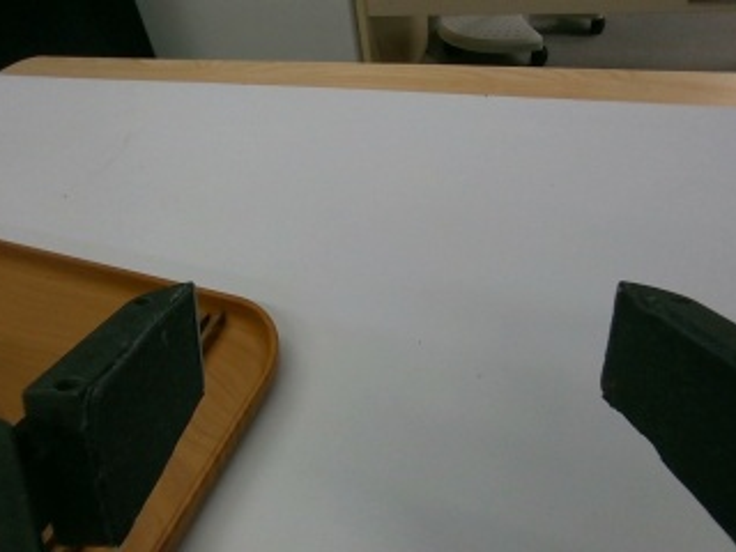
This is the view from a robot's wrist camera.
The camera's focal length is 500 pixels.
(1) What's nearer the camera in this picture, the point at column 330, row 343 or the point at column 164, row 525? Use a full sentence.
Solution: Comparing the point at column 330, row 343 and the point at column 164, row 525, the smaller distance from the camera belongs to the point at column 164, row 525.
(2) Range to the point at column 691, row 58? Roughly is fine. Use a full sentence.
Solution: Measured from the camera, the point at column 691, row 58 is 1.58 metres away.
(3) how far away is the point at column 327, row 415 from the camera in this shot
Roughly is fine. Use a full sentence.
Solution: The camera sees the point at column 327, row 415 at a depth of 0.18 metres.
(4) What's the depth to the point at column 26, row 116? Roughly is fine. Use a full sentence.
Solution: The point at column 26, row 116 lies at roughly 0.43 metres from the camera.
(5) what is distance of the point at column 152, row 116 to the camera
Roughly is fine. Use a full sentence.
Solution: The depth of the point at column 152, row 116 is 0.39 metres.
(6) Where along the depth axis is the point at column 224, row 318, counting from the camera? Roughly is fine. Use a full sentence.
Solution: The image puts the point at column 224, row 318 at a depth of 0.22 metres.
